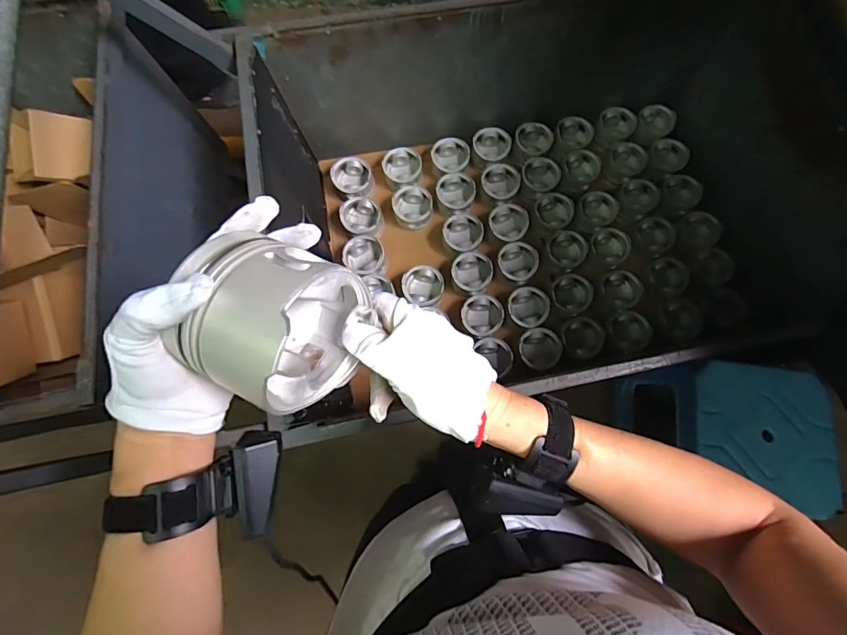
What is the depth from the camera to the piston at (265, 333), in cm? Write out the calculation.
Edges: (170, 281), (358, 361)
Actual span across the line of sight ~ 14.3 cm
Apparent span = sqrt((358 - 170)**2 + (361 - 281)**2) = 204 px
Focal length ~ 430 px
Depth = focal length * actual span / apparent span = 430 * 14.3 / 204 = 30.1 cm
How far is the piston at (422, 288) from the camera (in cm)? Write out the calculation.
Edges: (400, 284), (444, 284)
Actual span across the line of sight ~ 11.2 cm
Apparent span = 444 - 400 = 44 px
Depth = focal length * actual span / apparent span = 430 * 11.2 / 44 = 109.5 cm
